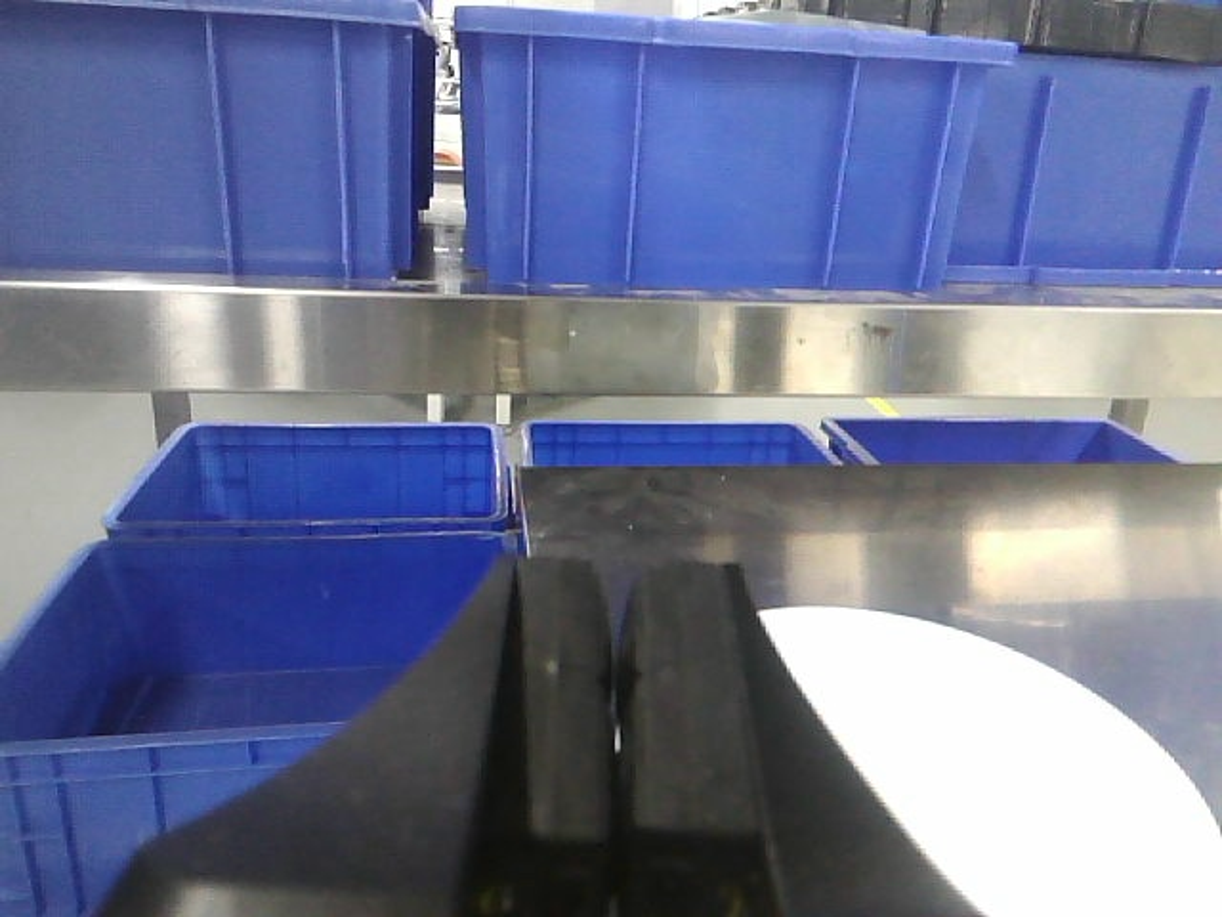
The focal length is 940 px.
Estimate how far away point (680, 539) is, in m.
0.49
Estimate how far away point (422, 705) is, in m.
0.08
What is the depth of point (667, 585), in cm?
10.6
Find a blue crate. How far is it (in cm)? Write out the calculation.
Location: (711, 153)
Opposite edges: (466, 144), (966, 161)
Apparent size = √((966 - 466)² + (161 - 144)²) = 500 px
True size ≈ 32.8 cm
Depth = focal length × true size / apparent size = 940 × 32.8 / 500 = 61.7 cm
